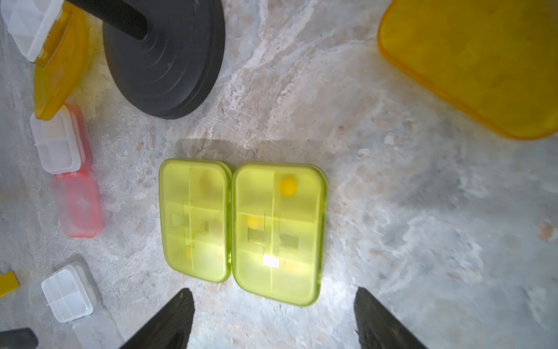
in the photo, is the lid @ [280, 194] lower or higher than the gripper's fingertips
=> higher
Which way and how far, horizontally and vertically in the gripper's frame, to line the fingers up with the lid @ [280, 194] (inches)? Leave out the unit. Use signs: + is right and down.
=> (0.2, -0.8)
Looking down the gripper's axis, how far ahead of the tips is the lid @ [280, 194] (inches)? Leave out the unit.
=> 2.3
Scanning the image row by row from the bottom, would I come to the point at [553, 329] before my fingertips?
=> yes
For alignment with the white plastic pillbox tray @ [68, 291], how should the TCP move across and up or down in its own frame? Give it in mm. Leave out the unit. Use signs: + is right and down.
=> (-270, 145)
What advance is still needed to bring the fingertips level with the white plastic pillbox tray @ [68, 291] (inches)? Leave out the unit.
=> 4.3
